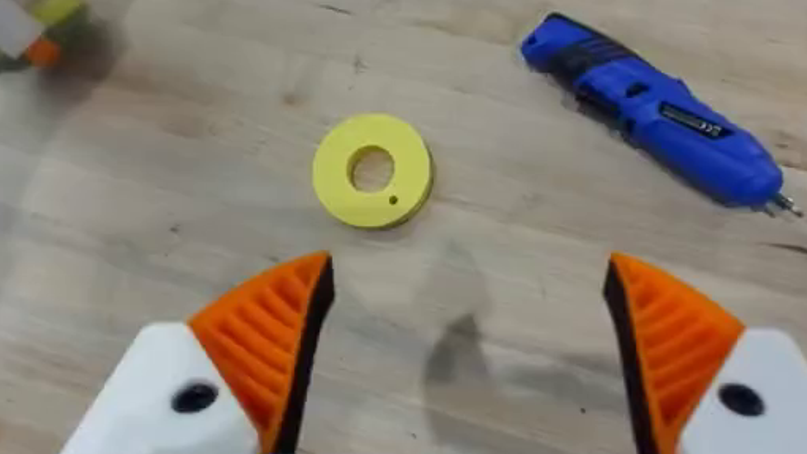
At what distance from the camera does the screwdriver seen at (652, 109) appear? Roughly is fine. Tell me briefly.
From the lens, the screwdriver seen at (652, 109) is about 40 cm away.
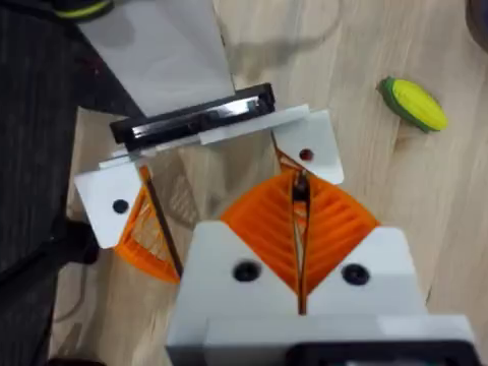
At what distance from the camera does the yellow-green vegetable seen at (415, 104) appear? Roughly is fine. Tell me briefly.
From the lens, the yellow-green vegetable seen at (415, 104) is about 41 cm away.
